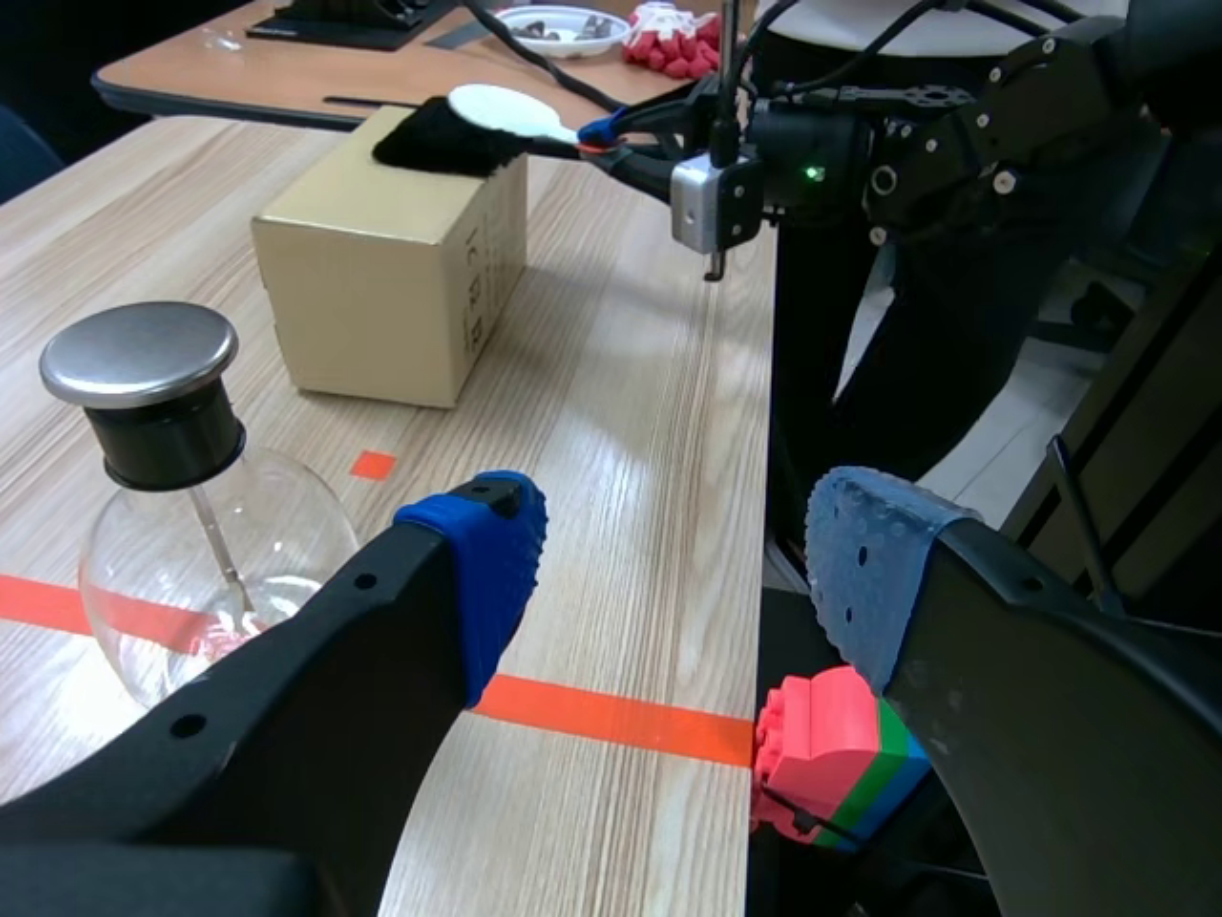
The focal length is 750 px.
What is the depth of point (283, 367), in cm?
45.0
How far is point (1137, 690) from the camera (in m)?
0.072
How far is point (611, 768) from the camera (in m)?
0.288
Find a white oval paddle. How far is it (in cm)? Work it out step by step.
Position in the image: (506, 111)
Endpoints: (446, 98), (562, 123)
Size in pixels = sqrt((562 - 446)**2 + (123 - 98)**2) = 119 px
Real size ~ 7.2 cm
Distance = focal length * real size / size in pixels = 750 * 7.2 / 119 = 45.4 cm
